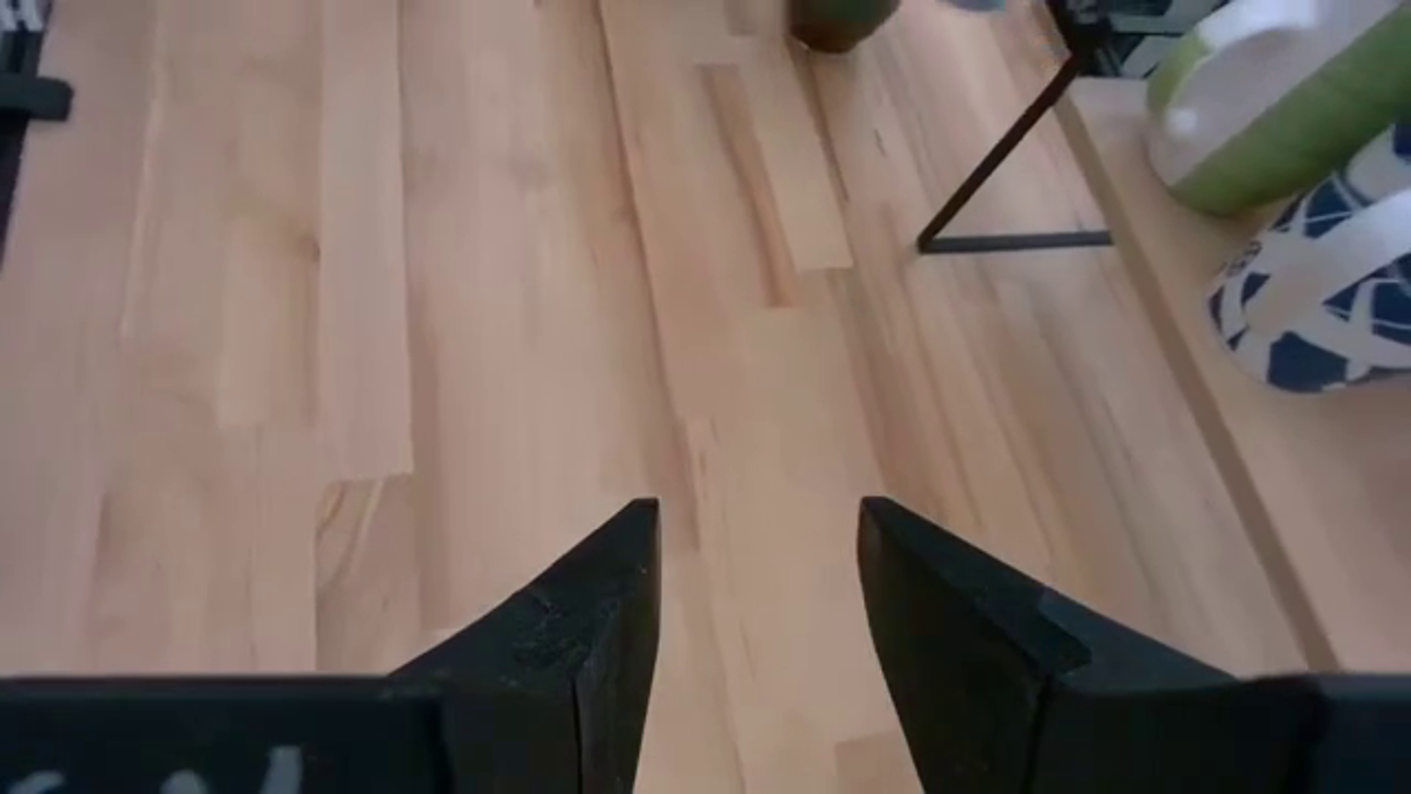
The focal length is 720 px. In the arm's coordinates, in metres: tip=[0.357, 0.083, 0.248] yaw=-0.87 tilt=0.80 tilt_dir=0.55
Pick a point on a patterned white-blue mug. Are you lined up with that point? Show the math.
Patterned white-blue mug: at (1339, 338)
Where the gripper would land if it went straight down: (638, 666)
Gap right in the image: about 0.236 m
Gap up in the image: about 0.099 m
Image right, in the arm's axes = (cos(yaw), sin(yaw)) = (cos(-0.87), sin(-0.87)) = (0.645, -0.764)
Image up, in the arm's axes = (-sin(yaw), cos(yaw)) = (0.764, 0.645)
Move = gap right * image right + gap up * image up = 0.236 * (0.645, -0.764) + 0.099 * (0.764, 0.645) = (0.228, -0.116) m
Goal = tip + move = (0.357, 0.083) + (0.228, -0.116) = (0.585, -0.033) m
Distance to move = sqrt(0.228^2 + (-0.116)^2) = 0.256 m
Lined up (within 0.02 m)? 0.256 >= 0.02, so no
